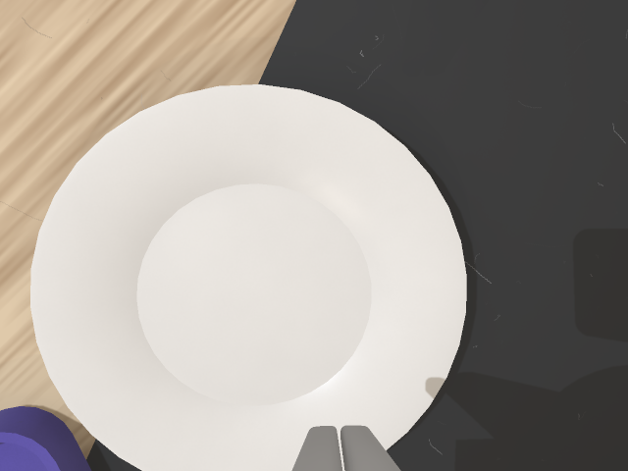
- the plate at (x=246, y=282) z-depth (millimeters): 218
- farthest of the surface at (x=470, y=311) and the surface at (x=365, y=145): surface at (x=470, y=311)
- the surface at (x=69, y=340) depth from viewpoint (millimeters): 209
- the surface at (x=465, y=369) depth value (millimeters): 239
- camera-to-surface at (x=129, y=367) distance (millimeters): 218
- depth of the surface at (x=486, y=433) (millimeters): 247
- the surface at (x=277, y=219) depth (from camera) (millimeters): 214
